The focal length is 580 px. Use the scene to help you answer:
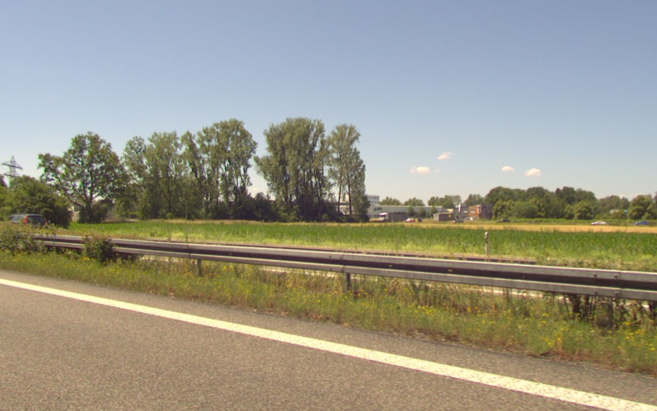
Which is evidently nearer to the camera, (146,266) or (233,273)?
(233,273)

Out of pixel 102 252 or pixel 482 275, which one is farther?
pixel 102 252

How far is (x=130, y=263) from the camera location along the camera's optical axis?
14127 millimetres

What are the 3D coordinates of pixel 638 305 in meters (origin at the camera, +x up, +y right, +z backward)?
(-1.12, 3.62, -6.87)

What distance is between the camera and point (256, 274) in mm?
11009

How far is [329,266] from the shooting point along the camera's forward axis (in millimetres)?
9295

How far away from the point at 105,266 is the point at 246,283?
4.59 meters

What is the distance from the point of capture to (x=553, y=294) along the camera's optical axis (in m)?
7.67

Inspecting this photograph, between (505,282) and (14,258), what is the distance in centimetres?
1334

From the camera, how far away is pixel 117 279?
11.5 metres

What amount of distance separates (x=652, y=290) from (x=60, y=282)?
1006cm

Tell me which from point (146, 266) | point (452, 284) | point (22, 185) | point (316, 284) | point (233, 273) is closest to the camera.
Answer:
point (452, 284)

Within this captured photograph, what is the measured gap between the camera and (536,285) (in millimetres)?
7203

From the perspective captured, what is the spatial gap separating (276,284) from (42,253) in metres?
8.96

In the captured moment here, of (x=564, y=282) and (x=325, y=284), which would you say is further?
(x=325, y=284)

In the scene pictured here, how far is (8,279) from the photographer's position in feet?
39.7

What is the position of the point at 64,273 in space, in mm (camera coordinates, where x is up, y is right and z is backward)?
(-1443, -5791, -12498)

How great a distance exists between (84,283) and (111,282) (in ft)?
2.36

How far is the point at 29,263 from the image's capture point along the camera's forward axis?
14.3m

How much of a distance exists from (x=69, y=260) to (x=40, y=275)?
2.24 m

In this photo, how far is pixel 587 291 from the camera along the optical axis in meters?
6.82

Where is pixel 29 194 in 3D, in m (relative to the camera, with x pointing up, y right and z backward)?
(1.45, -39.06, -74.33)

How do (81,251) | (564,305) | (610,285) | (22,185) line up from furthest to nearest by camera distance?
(22,185) > (81,251) > (564,305) > (610,285)
